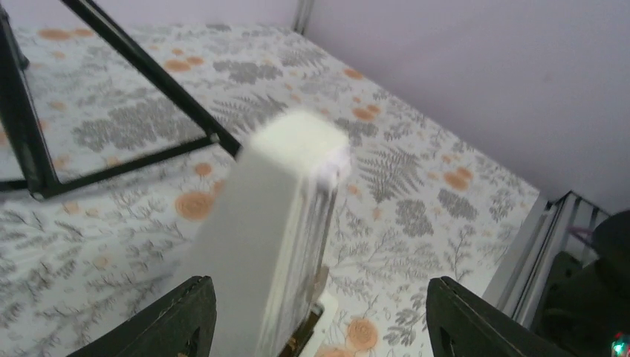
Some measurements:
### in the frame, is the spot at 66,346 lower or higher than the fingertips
lower

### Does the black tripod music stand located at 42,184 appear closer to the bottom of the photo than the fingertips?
no

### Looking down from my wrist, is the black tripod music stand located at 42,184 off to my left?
yes

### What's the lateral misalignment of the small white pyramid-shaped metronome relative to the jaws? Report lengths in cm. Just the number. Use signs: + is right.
-2.6

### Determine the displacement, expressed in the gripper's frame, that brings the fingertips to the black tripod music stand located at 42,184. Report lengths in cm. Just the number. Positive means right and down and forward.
-22.3, 4.1, 15.4

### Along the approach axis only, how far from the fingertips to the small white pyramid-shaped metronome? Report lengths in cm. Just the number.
3.1

